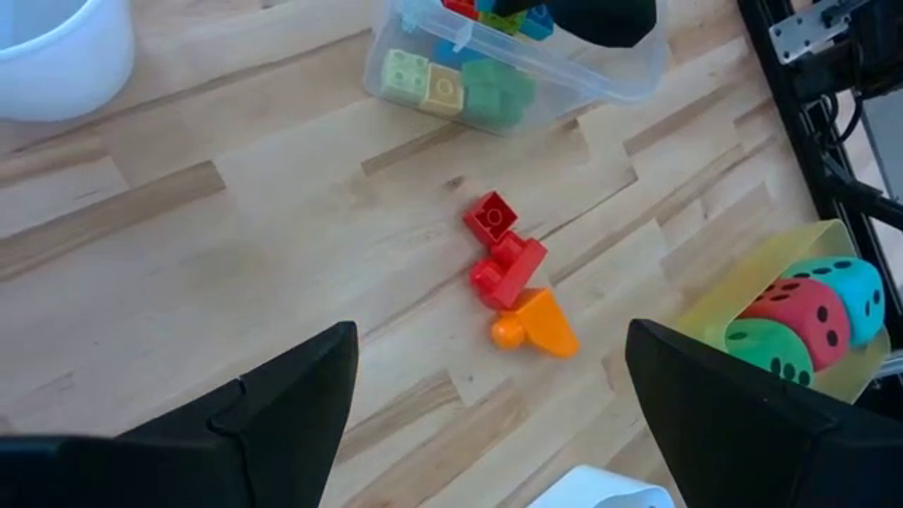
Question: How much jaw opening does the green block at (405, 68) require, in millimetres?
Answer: Approximately 36 mm.

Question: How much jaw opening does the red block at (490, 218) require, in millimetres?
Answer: Approximately 39 mm.

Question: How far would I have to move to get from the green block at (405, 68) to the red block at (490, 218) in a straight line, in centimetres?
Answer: Approximately 13.7 cm.

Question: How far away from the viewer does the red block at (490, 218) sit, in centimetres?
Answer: Approximately 39.0 cm.

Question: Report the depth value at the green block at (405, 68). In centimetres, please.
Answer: Approximately 35.6 cm.

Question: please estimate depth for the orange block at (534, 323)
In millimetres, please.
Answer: Approximately 381 mm.

